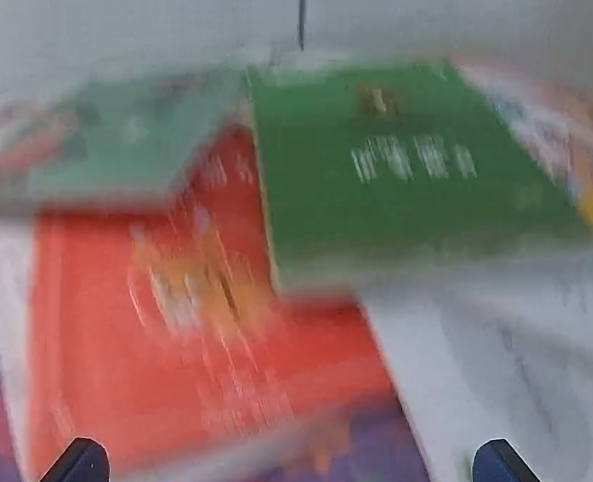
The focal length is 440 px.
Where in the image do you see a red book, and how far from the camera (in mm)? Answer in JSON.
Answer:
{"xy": [165, 326], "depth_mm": 171}

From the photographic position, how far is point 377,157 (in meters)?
0.21

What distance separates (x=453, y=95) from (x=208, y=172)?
0.16m

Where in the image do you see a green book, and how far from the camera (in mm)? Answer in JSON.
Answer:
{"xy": [406, 177], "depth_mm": 203}

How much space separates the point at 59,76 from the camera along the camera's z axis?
1.386ft

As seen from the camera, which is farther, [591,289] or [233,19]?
[233,19]

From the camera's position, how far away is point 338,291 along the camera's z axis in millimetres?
164

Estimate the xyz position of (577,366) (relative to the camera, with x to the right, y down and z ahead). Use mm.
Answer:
(127, 51, 161)

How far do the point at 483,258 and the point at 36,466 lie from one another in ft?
0.63

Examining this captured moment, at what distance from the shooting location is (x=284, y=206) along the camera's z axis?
0.19 metres

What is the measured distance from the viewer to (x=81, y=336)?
0.17m

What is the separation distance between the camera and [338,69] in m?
0.29

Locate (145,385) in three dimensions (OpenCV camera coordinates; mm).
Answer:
(-57, 53, 151)

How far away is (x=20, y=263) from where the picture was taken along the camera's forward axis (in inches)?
7.80

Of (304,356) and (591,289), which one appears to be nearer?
(304,356)

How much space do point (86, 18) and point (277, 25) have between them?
0.20 meters

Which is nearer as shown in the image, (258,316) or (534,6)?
(258,316)

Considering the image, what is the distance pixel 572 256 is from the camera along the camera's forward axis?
17.0 centimetres

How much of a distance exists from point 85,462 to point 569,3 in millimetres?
614
